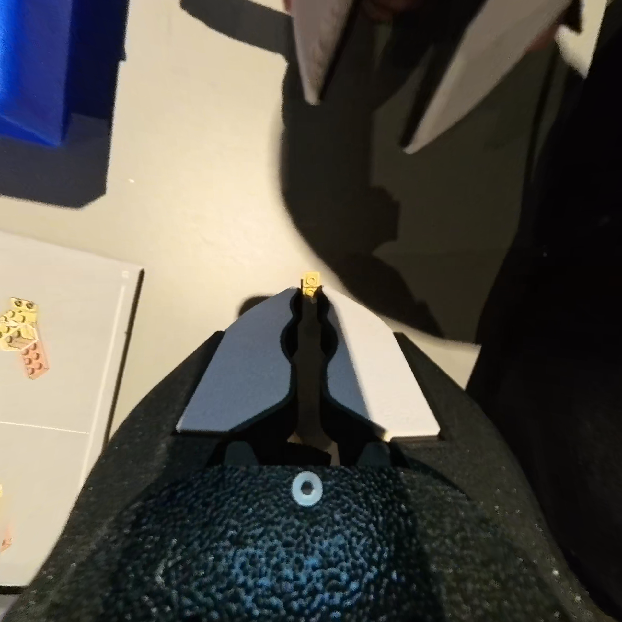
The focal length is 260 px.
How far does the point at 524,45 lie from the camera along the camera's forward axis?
0.07 m

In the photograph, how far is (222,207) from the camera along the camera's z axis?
0.14m

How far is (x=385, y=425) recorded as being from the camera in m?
0.06

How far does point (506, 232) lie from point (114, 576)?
9.10 inches

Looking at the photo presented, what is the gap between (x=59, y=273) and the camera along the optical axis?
0.13 metres

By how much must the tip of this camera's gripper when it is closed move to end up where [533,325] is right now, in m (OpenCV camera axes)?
(0.146, 0.020, 0.027)

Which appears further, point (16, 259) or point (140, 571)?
point (16, 259)

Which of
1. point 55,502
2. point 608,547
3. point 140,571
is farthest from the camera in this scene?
point 55,502

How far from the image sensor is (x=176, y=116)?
134 millimetres

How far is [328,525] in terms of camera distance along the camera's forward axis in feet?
0.15

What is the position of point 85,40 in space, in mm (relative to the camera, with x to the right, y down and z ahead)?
(-107, -128, 124)

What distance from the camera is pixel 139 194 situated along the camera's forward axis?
135mm

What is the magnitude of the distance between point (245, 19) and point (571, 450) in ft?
0.91

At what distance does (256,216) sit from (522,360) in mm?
189

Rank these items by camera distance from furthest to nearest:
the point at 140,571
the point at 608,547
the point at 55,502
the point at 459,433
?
1. the point at 55,502
2. the point at 608,547
3. the point at 459,433
4. the point at 140,571

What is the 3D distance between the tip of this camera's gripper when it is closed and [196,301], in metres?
0.06

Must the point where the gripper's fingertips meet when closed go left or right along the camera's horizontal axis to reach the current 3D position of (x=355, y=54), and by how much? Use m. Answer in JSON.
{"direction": "right", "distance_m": 0.026}

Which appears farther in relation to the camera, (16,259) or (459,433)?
(16,259)

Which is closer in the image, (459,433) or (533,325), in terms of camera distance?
(459,433)

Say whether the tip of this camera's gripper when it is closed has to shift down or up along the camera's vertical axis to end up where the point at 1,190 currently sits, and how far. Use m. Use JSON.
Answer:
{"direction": "up", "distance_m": 0.047}

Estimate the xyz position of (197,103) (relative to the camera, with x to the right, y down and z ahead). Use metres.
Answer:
(-0.059, -0.108, 0.136)

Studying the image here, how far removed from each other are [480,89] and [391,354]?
0.08 m

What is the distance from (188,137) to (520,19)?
0.453 ft

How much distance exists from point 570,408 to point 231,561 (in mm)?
176

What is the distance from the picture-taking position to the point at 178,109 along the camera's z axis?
5.29 inches

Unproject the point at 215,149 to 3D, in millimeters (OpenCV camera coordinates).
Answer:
(-51, -87, 140)

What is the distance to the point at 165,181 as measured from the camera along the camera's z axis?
13.7 cm
